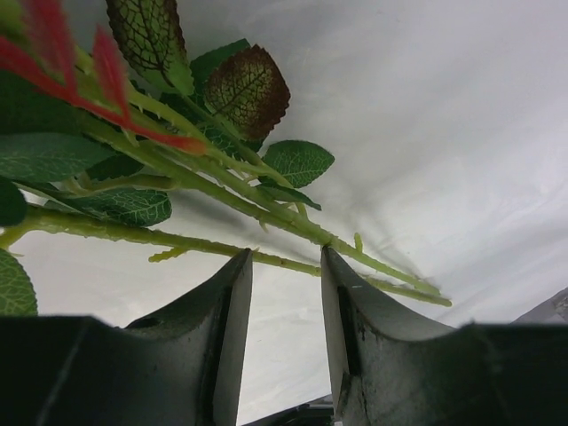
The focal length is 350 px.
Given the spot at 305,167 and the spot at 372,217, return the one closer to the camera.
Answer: Should be the spot at 305,167.
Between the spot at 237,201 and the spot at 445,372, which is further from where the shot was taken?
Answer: The spot at 237,201 is the farther one.
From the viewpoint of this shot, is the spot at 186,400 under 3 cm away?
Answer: No
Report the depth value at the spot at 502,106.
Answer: Close to 14.9 cm.
